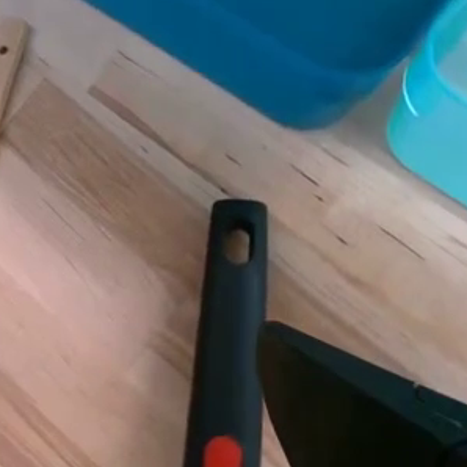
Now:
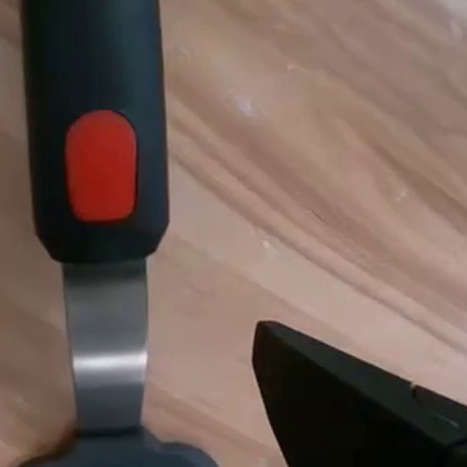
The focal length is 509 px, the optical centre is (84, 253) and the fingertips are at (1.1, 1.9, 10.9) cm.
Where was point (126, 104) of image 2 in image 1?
[240, 435]
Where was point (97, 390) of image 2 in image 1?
out of view
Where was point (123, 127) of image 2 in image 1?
[236, 448]
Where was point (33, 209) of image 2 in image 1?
out of view
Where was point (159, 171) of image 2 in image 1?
out of view
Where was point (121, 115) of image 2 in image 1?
[237, 441]
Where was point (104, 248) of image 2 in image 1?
out of view
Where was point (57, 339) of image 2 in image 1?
out of view
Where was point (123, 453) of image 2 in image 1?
out of view
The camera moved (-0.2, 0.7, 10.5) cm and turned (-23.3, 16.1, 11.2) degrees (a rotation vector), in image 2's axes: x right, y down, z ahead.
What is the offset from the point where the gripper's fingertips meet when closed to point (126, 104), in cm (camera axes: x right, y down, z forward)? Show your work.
In image 1: (240, 435)
Lens distortion: small
Corrected for the turn = (240, 435) rotated by (23.3, -16.1, -11.2) degrees = (97, 201)
Shift in y = 201 - 104 = 97 px
Pixels from centre = 201 - 253 = -52 px
Depth = (focal length * move down - pixels from centre * move ahead) / shift = (509 * 0.7 - (-52) * 10.5) / 97 = (356.3 - (-546)) / 97 = 902.3 / 97 = 9.3 cm
Right of the camera = (x - centre x) * depth / focal length = (126 - 84) * 9.3 / 509 = 0.8 cm
Down from the camera = (y - centre y) * depth / focal length = (104 - 253) * 9.3 / 509 = -2.7 cm
From the fingertips = (right, down, depth) - fingertips = (0.8, -2.7, 9.3) - (1.1, 1.9, 10.9) = (-0.3, -4.6, -1.6) cm
Between the fingers? no
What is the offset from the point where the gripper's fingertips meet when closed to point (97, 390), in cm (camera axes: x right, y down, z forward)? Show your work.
In image 1: out of view, so can't triangulate
Depth ≈ 12.4 cm
Right of the camera = (x - centre x) * depth / focal length = (97 - 84) * 12.4 / 509 = 0.3 cm
Down from the camera = (y - centre y) * depth / focal length = (390 - 253) * 12.4 / 509 = 3.3 cm
From the fingertips = (right, down, depth) - fingertips = (0.3, 3.3, 12.4) - (1.1, 1.9, 10.9) = (-0.8, 1.4, 1.5) cm
Between the fingers? no
